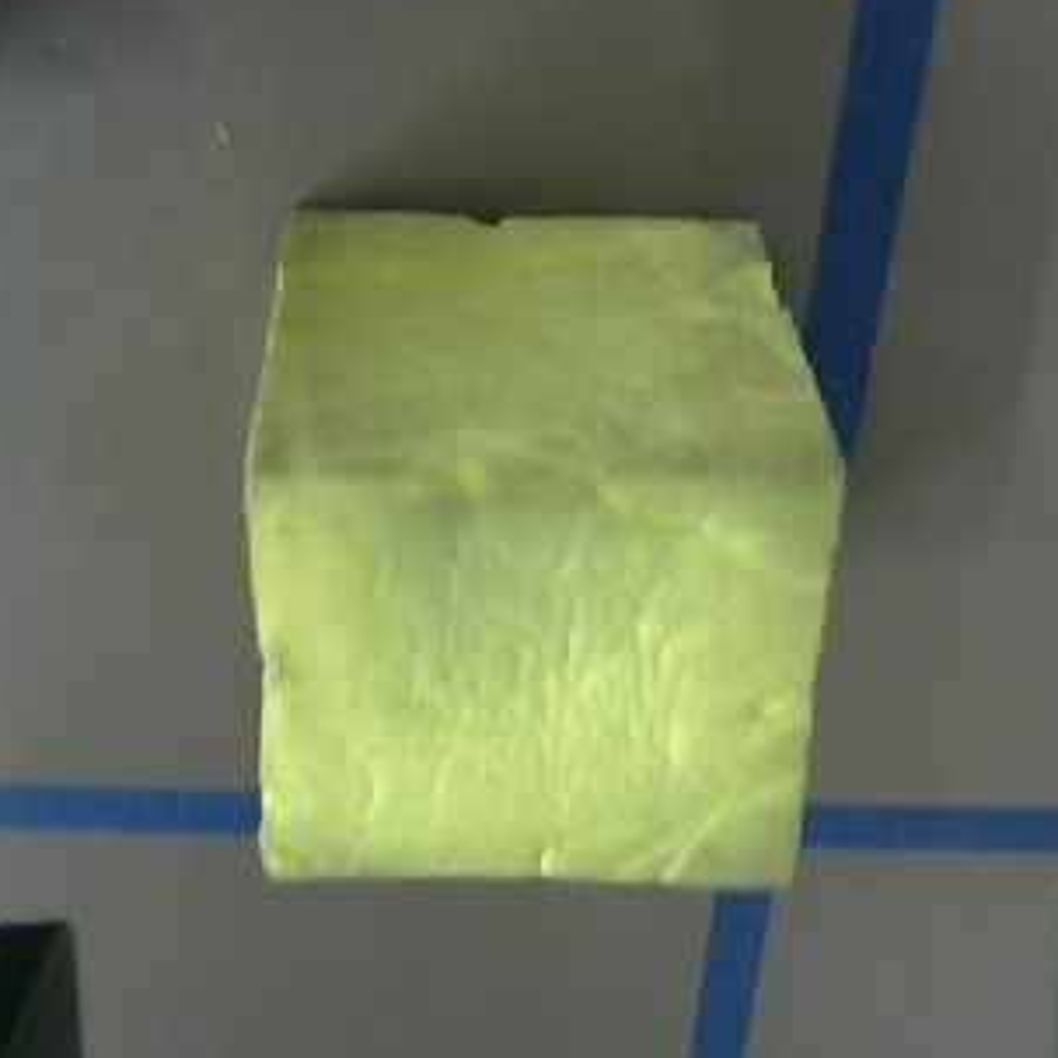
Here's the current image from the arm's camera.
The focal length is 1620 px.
- teleop here, will the yellow block fit between the pads at 30 millimetres open? (yes/no)
- no
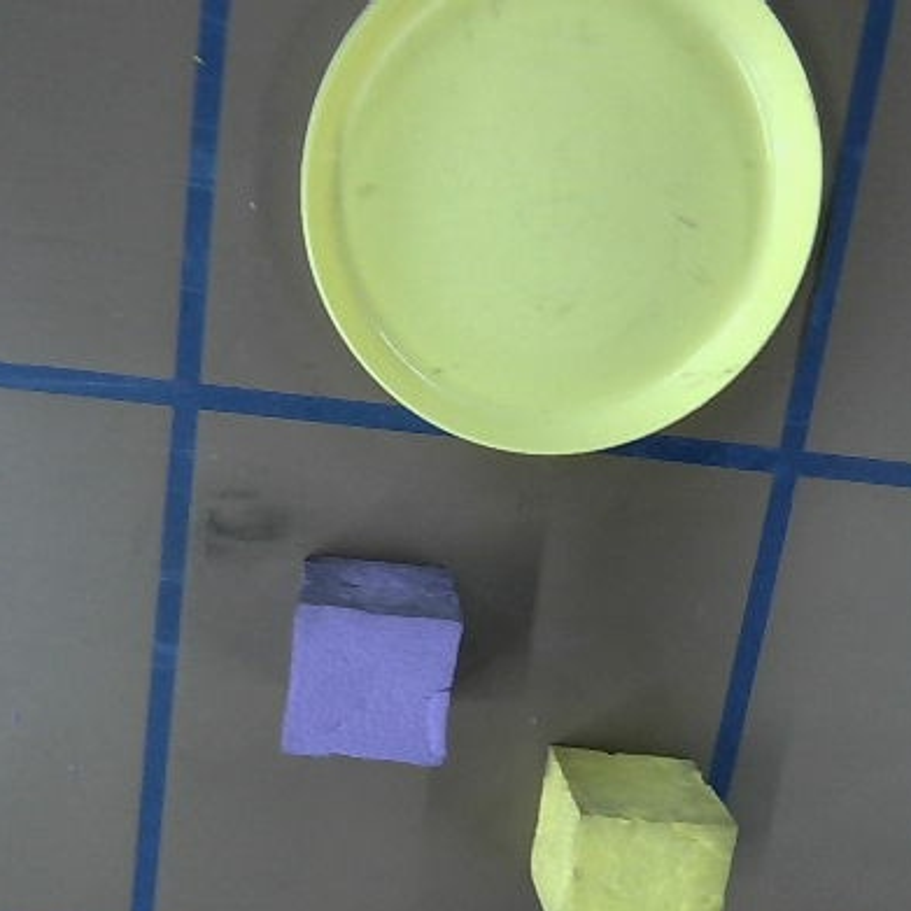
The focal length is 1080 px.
- teleop here, will the rough purple foam cube fit between the pads at 24 millimetres open? (yes/no)
- no
